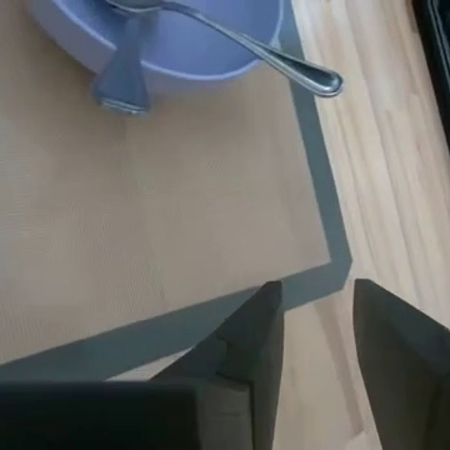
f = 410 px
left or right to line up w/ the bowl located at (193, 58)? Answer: Left
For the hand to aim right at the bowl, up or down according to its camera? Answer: Up
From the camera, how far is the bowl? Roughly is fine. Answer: ~26 cm
